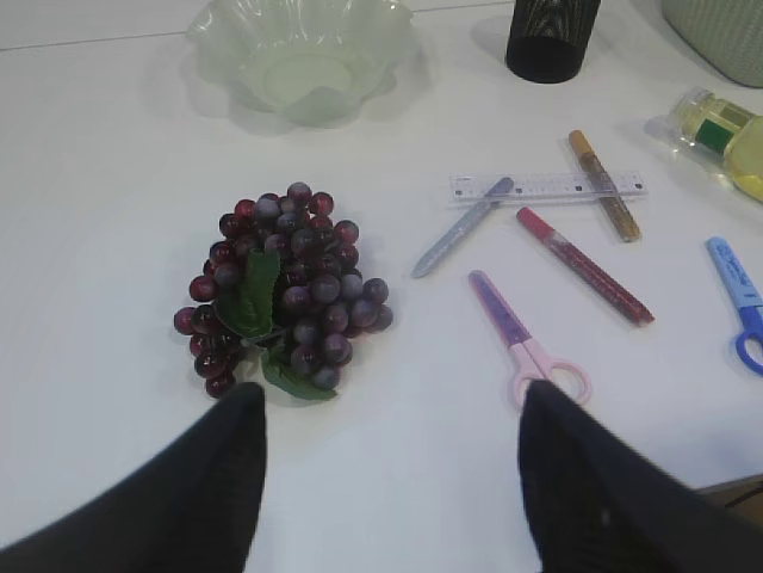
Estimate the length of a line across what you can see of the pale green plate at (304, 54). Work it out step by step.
Real span ≈ 19.8 cm
Edges: (200, 63), (399, 63)
Span in pixels = 399 − 200 = 199 px
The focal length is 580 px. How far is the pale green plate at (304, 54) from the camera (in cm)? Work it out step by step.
Distance = focal length × real span / span in pixels = 580 × 19.8 / 199 = 57.7 cm
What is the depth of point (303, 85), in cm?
59.8
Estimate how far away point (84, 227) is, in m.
0.48
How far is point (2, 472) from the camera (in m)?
0.35
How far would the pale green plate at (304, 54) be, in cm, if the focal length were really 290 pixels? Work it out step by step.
Distance = focal length × real span / span in pixels = 290 × 19.8 / 199 = 28.9 cm
